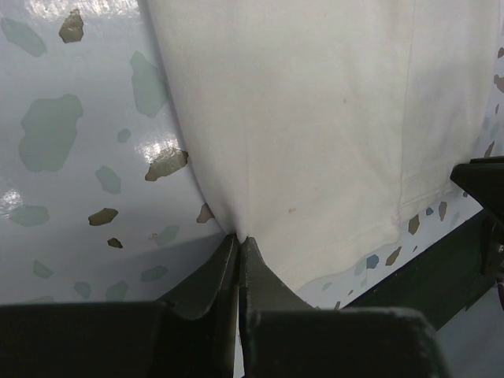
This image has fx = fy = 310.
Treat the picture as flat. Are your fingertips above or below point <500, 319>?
above
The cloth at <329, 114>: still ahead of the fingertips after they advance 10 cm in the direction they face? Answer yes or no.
no
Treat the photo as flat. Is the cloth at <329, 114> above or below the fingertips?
above
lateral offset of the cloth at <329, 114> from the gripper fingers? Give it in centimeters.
right: 4.6 cm
